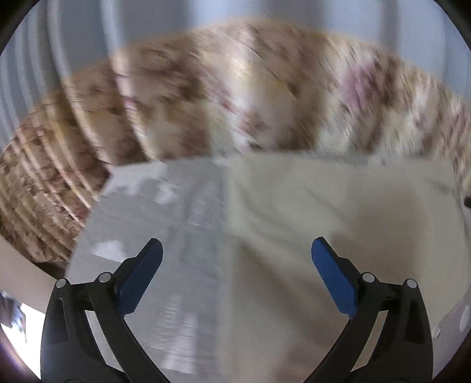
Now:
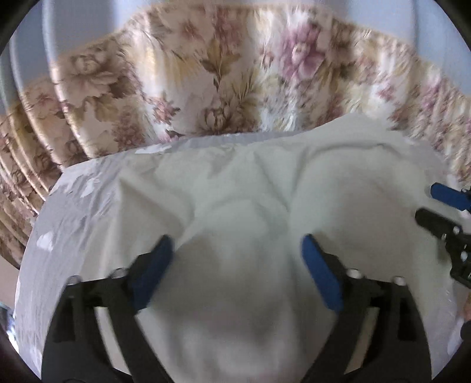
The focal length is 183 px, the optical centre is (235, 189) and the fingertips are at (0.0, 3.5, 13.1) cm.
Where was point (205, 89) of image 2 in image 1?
[286, 107]
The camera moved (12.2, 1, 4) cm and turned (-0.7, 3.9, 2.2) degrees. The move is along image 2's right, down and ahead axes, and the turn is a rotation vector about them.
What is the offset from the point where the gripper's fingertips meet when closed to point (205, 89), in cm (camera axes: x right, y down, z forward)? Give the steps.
Same point in image 1: (286, 107)
Lens distortion: too large to triangulate
Depth by eye ≈ 28.1 cm
Right of the camera ≈ -5.2 cm
Down from the camera ≈ -17.4 cm
Offset = (right, down, depth) - fingertips = (-5.2, -17.4, 28.1) - (0.0, 3.5, 13.1) = (-5.2, -20.9, 15.0) cm
Is that point where the fingertips would close? no
